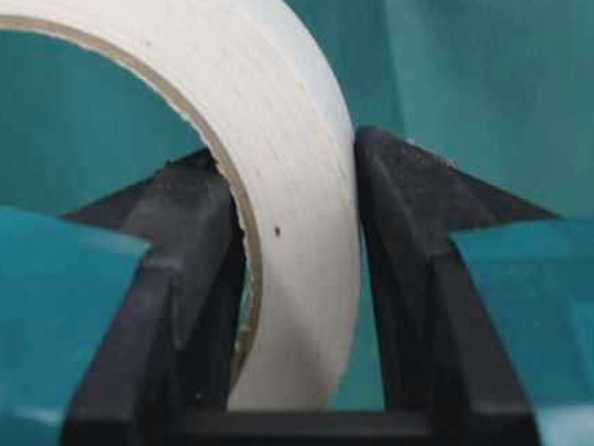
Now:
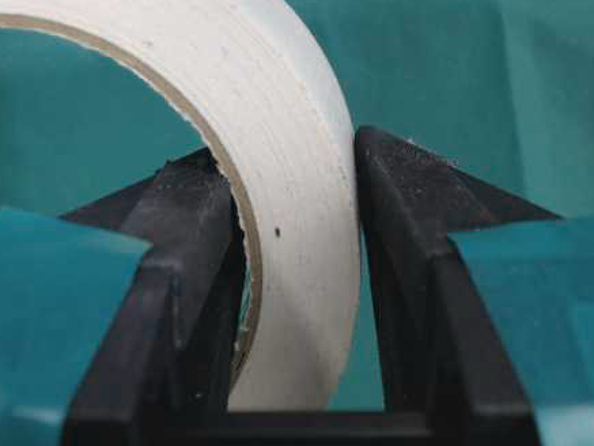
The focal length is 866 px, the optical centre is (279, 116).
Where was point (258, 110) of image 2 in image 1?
moved
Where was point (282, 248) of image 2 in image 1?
moved
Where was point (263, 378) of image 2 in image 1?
moved
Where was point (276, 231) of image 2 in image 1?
moved
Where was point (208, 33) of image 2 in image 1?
moved
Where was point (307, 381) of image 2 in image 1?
moved
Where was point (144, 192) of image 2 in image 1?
on the gripper
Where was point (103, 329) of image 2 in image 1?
on the gripper
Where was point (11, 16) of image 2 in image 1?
moved
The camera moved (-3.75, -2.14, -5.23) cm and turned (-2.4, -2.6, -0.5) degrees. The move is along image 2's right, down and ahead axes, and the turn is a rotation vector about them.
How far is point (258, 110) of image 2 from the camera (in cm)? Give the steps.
In image 1: it moved, so can't triangulate
Depth by eye ≈ 12.0 cm
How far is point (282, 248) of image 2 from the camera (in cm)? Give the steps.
In image 1: it moved, so can't triangulate
Depth by eye ≈ 12.5 cm
